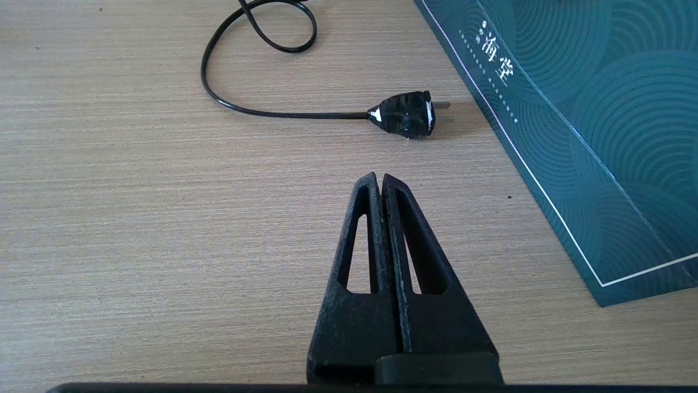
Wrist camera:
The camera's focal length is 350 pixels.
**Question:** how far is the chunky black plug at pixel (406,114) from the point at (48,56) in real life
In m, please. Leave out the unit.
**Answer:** 0.269

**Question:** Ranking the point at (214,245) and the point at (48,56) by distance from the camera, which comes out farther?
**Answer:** point at (48,56)

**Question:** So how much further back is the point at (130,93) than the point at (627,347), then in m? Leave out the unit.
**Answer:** 0.052

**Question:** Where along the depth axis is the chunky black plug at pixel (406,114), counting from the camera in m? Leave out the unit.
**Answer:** 0.228

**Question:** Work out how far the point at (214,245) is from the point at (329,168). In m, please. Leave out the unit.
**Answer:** 0.085

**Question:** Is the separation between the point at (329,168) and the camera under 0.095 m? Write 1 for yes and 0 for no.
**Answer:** 0

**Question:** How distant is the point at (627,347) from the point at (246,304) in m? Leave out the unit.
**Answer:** 0.215

